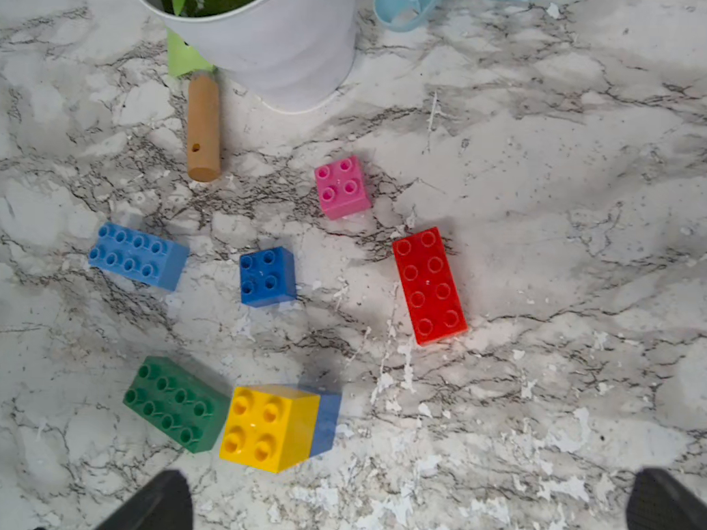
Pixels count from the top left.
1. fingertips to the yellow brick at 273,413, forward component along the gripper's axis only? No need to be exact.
4 inches
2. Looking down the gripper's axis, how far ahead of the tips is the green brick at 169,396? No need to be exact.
6 inches
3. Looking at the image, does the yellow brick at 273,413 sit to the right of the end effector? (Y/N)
N
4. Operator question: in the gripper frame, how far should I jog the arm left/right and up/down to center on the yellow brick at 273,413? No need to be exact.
left by 2 inches, down by 3 inches
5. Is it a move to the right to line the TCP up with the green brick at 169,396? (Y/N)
N
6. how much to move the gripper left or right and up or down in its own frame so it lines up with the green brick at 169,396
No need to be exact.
left by 6 inches, down by 5 inches
